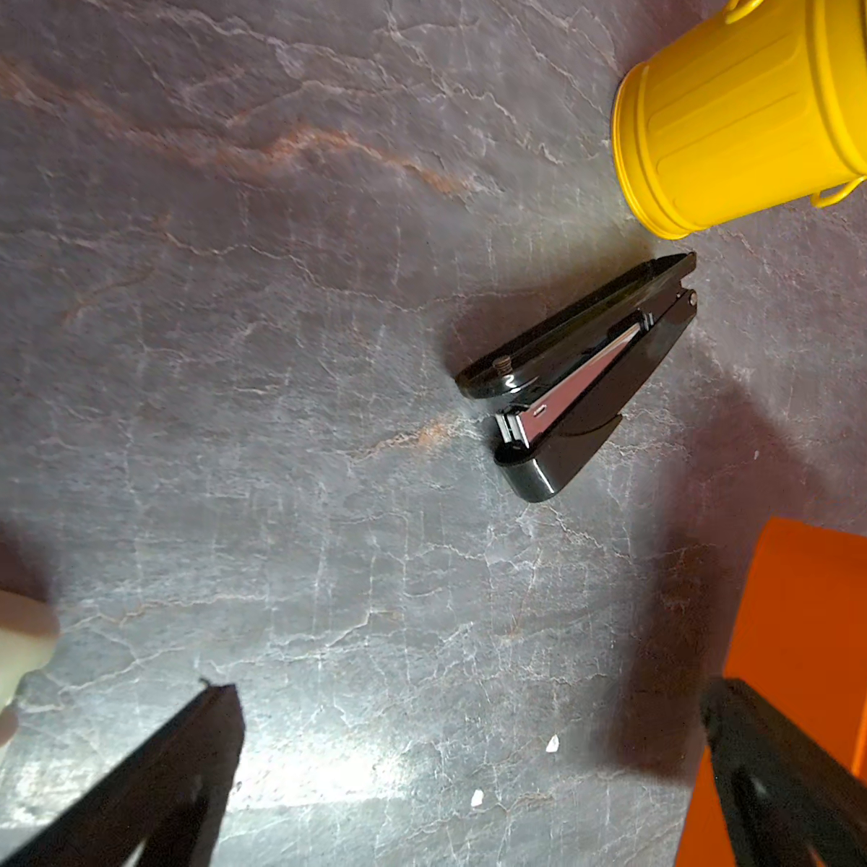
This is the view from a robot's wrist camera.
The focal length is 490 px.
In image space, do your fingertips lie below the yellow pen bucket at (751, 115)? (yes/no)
Yes
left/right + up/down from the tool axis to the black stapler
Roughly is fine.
Right: 33 millimetres / up: 2 millimetres
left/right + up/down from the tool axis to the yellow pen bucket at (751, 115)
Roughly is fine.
Right: 120 millimetres / up: 107 millimetres
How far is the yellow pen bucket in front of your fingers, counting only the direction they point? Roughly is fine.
183 millimetres
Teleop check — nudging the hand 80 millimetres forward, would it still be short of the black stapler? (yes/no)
Yes
